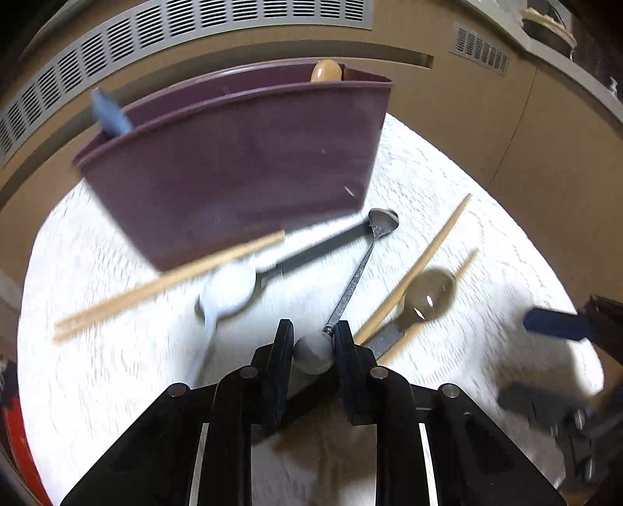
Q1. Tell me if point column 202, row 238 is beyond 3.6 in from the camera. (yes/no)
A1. Yes.

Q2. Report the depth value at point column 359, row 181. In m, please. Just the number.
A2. 0.159

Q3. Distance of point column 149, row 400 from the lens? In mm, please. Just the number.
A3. 104

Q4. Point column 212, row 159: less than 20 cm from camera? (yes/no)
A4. Yes.

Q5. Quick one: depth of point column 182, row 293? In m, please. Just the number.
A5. 0.146

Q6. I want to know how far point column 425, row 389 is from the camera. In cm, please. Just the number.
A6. 7.0

